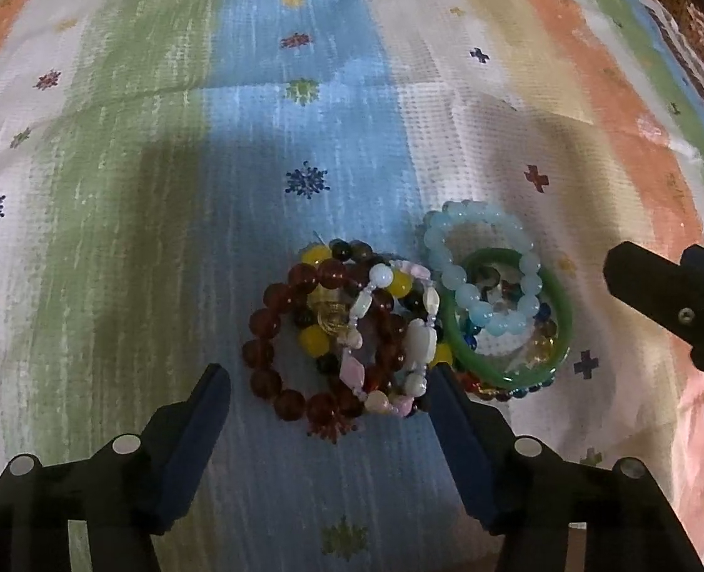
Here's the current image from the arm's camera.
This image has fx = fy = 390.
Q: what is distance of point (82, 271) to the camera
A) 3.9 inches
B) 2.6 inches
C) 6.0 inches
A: C)
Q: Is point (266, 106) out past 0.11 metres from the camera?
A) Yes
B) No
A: A)
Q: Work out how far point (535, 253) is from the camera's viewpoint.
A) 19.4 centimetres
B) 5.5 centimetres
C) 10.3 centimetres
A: A)
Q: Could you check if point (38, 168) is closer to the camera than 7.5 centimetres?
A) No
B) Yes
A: A)
